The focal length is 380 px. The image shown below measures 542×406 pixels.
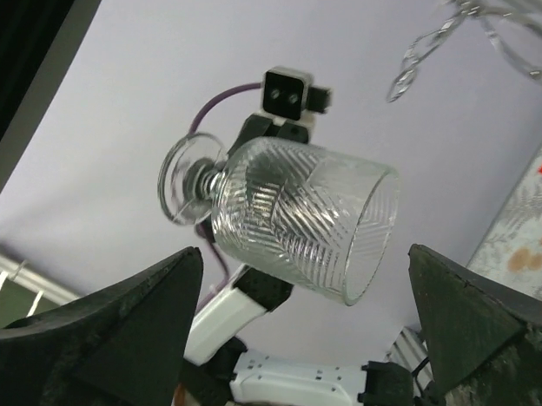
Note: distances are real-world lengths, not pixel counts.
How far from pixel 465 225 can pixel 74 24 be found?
2311 millimetres

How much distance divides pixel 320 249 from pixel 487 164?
2.530 ft

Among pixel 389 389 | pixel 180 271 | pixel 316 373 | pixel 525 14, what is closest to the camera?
pixel 180 271

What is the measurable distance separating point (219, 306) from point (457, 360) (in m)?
0.41

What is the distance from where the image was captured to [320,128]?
0.80m

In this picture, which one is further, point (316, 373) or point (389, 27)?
point (389, 27)

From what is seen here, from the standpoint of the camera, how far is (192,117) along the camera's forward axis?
2.685ft

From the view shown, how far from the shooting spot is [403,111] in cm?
78.2

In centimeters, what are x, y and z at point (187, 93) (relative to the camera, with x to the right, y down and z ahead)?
(-17.5, -23.2, 81.4)

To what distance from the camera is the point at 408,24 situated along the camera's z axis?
30.11 inches

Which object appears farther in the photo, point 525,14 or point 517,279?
point 525,14

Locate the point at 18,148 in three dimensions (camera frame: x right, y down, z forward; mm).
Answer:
(-1428, -309, 2268)

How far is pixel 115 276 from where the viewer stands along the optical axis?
0.86 metres

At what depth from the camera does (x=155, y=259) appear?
85.4 cm

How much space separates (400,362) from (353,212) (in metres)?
0.73

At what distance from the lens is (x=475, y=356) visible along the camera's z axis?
0.281 feet

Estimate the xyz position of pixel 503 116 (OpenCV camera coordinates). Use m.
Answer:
(0.502, -0.187, 0.765)

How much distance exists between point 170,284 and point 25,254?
915 millimetres

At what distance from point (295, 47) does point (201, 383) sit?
652 mm

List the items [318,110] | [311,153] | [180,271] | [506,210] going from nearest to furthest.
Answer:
[180,271], [311,153], [318,110], [506,210]

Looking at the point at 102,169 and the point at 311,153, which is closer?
the point at 311,153

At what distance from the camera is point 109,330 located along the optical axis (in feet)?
0.28

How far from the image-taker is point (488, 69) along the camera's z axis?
2.490ft
